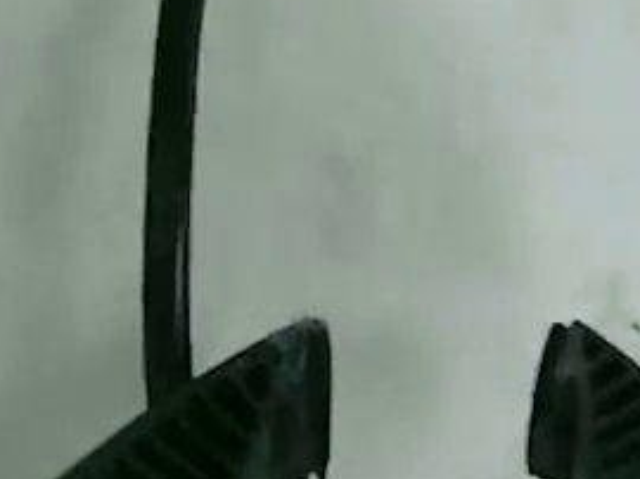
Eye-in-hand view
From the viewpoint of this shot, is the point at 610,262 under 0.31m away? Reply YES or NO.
YES.

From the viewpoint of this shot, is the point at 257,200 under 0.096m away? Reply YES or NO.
NO.

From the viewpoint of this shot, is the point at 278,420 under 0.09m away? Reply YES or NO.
NO.

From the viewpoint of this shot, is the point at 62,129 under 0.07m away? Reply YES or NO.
NO.

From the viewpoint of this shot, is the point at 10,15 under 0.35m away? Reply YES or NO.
YES.

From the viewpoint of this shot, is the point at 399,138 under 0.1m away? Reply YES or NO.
NO.

